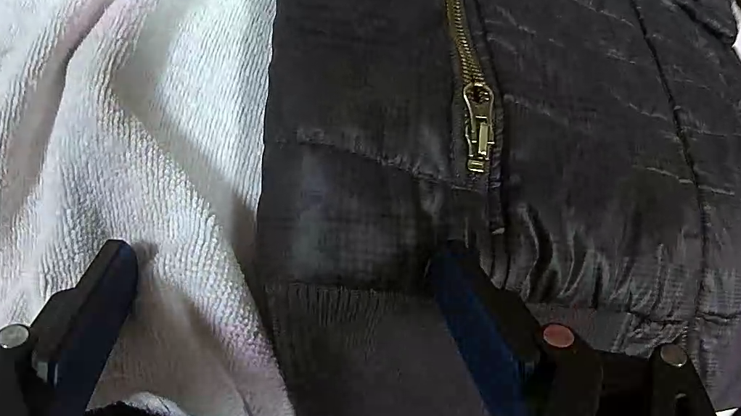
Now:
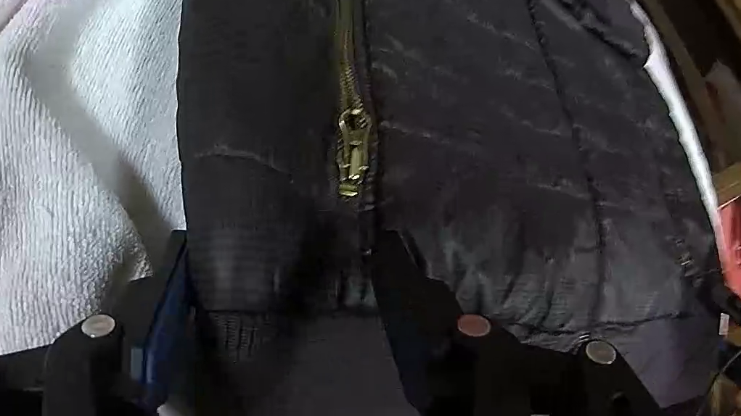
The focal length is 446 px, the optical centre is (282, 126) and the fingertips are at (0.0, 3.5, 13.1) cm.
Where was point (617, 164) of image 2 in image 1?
[717, 147]
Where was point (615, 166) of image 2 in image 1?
[714, 149]
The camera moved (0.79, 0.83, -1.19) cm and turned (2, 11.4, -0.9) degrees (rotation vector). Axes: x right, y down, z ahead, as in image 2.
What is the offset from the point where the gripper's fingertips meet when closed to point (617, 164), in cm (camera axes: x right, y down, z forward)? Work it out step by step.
Match in image 1: (717, 147)
Lens distortion: too large to triangulate
Estimated depth ≈ 23.2 cm
Right of the camera ≈ 22.1 cm
Down from the camera ≈ 2.5 cm
Offset = (right, down, depth) − fingertips = (22.1, 2.5, 23.2) − (0.0, 3.5, 13.1) = (22.1, -1.0, 10.1) cm
Between the fingers? no
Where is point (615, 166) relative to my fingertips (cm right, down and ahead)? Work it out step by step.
Match in image 1: (714, 149)
Lens distortion: too large to triangulate
Estimated depth ≈ 22.8 cm
Right of the camera ≈ 21.4 cm
Down from the camera ≈ 2.5 cm
Offset = (right, down, depth) − fingertips = (21.4, 2.5, 22.8) − (0.0, 3.5, 13.1) = (21.4, -1.0, 9.7) cm
Between the fingers? no
